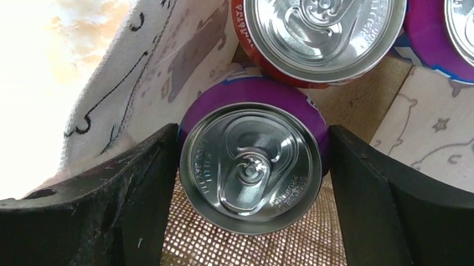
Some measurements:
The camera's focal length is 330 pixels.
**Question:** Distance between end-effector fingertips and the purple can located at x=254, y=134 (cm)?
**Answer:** Around 3.5cm to the purple can located at x=254, y=134.

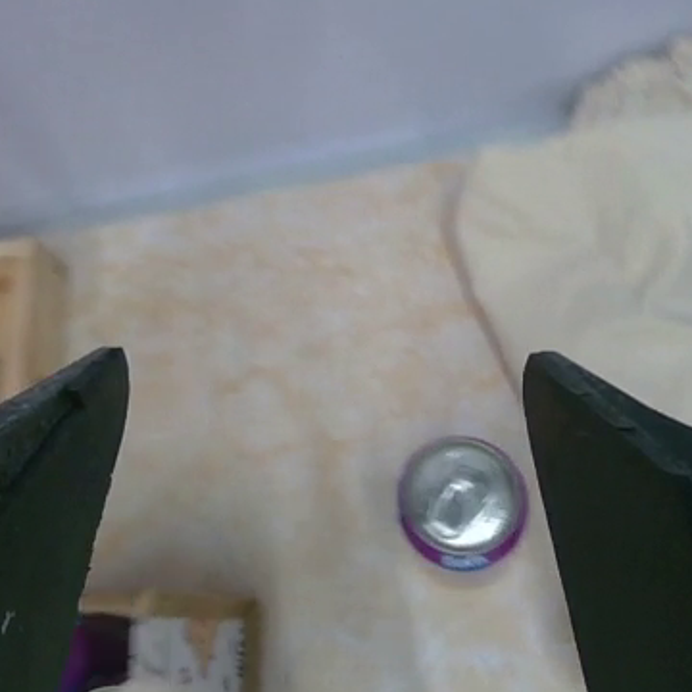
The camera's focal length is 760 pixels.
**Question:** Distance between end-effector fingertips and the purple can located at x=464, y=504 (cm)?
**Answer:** Around 23.6cm to the purple can located at x=464, y=504.

